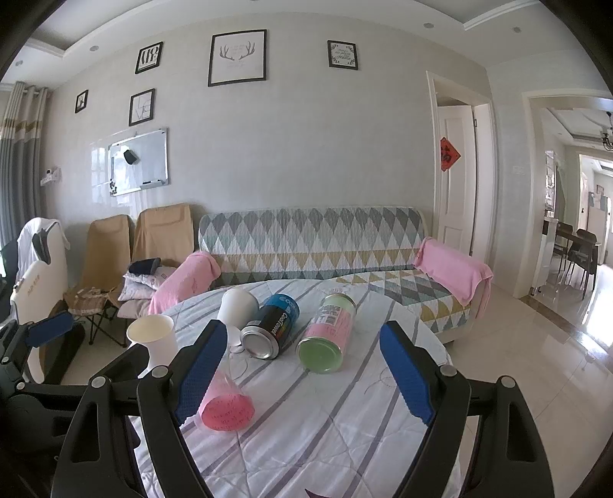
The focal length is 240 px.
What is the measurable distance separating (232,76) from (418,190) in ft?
5.438

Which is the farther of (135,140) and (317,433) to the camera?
(135,140)

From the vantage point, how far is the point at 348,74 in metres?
1.309

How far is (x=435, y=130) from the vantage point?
150.2cm

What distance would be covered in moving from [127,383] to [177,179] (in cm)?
169.4

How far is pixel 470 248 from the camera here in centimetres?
220.9

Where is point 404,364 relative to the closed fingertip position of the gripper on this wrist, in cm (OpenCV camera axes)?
(4.1, 0.5, -4.5)

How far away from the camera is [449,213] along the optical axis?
231.5 cm

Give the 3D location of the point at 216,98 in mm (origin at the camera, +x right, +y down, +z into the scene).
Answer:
(-598, -1143, 1270)

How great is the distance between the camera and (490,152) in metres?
1.657

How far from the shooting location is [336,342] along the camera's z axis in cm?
28.9

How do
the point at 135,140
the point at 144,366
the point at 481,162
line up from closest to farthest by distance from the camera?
the point at 144,366 → the point at 135,140 → the point at 481,162

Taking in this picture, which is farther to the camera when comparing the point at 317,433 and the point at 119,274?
the point at 119,274

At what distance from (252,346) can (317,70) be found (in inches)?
70.75

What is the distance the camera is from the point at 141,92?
44.47 inches

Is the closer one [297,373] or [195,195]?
[297,373]

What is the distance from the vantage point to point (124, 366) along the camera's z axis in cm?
9.5

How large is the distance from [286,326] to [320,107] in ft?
5.120

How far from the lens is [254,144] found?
55.60 inches

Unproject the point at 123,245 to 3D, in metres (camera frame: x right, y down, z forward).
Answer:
(-1.343, -0.127, 1.401)

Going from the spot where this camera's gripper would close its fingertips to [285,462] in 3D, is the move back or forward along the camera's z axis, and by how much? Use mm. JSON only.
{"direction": "forward", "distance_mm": 41}

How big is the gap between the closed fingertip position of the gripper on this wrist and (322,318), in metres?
0.203

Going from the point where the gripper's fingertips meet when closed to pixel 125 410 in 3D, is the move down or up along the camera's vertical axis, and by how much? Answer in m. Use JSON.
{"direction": "down", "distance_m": 0.019}

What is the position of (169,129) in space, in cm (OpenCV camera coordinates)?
(-94.8, -94.9, 128.8)

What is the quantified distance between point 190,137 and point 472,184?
9.038ft

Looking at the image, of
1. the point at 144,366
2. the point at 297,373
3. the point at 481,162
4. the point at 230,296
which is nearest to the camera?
the point at 144,366

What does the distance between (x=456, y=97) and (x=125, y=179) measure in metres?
3.163
